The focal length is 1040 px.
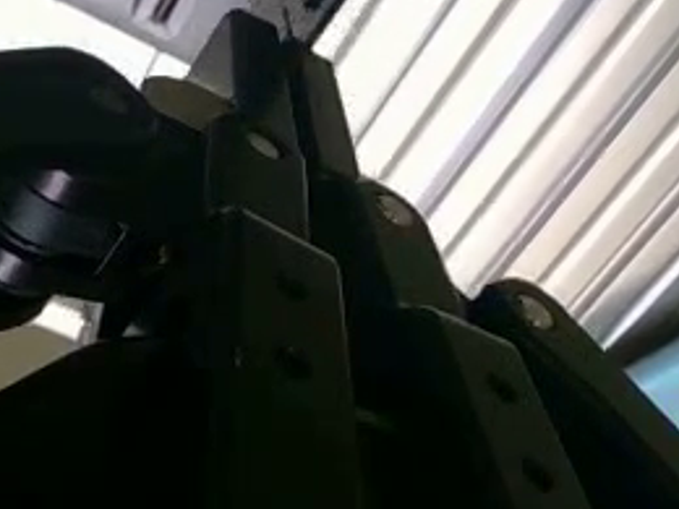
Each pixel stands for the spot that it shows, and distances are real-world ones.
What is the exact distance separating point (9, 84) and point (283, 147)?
0.110 ft

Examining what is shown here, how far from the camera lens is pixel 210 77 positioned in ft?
0.471

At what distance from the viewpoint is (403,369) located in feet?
0.320

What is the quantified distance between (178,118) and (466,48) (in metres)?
0.248

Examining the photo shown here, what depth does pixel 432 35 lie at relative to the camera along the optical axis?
0.348 metres

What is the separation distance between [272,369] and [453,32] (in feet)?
0.930

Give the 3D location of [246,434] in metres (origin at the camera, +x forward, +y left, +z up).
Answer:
(0.073, 0.007, -0.012)

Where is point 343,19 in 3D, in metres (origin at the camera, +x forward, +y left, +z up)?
(0.341, -0.001, 0.079)

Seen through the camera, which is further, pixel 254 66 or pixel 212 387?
pixel 254 66

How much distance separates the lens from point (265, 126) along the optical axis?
12.3 centimetres

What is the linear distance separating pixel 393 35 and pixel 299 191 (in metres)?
0.245

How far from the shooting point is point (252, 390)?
7.7 centimetres

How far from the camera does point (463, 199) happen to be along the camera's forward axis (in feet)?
1.272

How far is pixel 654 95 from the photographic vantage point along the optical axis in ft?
1.213

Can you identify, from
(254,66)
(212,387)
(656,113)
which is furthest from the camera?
(656,113)

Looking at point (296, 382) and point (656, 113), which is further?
point (656, 113)

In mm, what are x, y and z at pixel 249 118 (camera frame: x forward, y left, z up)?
(121, 11, 16)

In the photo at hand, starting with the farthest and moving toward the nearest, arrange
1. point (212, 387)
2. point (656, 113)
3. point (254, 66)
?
point (656, 113) > point (254, 66) > point (212, 387)

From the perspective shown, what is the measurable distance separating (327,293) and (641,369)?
33.5cm

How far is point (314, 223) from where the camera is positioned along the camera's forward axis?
0.407ft

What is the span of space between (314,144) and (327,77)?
0.75 inches

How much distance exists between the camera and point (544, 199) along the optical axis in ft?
1.282
